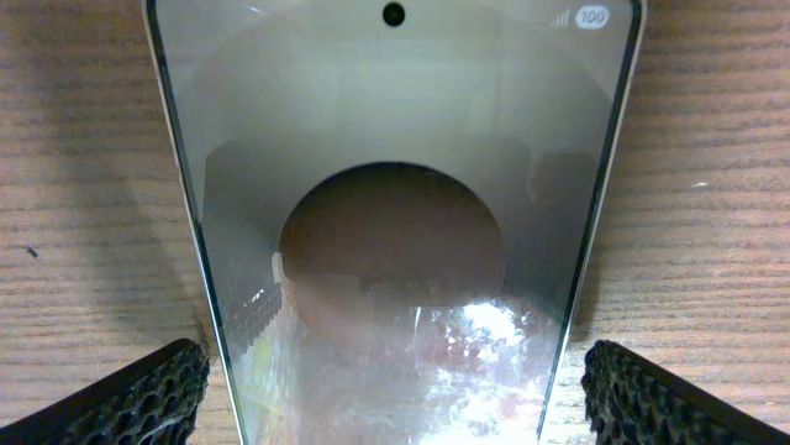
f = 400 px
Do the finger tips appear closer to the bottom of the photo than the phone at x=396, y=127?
Yes.
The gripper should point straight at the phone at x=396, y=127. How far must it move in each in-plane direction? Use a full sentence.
Pointing the fingers straight at the phone calls for a shift of 0.1 cm to the right and 5.5 cm up.
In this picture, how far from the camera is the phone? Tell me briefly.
The camera is separated from the phone by 7.4 cm.
